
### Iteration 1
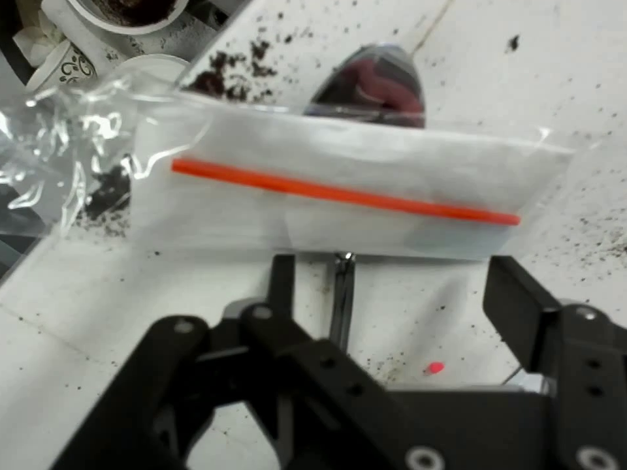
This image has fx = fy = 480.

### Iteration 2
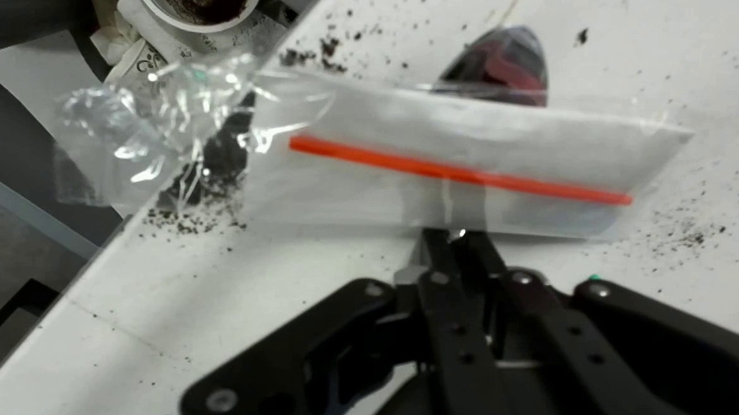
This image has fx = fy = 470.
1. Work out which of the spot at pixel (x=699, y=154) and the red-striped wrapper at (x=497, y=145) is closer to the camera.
the red-striped wrapper at (x=497, y=145)
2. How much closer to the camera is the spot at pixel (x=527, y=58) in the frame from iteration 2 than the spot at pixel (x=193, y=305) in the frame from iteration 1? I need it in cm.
3.1 cm
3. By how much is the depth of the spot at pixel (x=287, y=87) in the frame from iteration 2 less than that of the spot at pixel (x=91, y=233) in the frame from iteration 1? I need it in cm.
2.2 cm
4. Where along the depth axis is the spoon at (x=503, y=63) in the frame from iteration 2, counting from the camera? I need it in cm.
14.0 cm
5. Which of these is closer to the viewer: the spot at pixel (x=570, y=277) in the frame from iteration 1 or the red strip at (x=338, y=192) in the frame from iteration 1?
the red strip at (x=338, y=192) in the frame from iteration 1
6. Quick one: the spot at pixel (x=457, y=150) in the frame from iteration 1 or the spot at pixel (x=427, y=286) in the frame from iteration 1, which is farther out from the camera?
the spot at pixel (x=427, y=286) in the frame from iteration 1
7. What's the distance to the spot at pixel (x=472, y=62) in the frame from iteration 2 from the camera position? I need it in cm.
14.3 cm
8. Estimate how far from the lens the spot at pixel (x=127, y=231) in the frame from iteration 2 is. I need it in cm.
15.2 cm
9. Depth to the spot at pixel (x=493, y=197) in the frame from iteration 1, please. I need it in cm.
15.1 cm
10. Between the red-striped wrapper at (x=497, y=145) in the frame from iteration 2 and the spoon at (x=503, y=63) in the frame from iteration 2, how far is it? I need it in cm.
2.6 cm
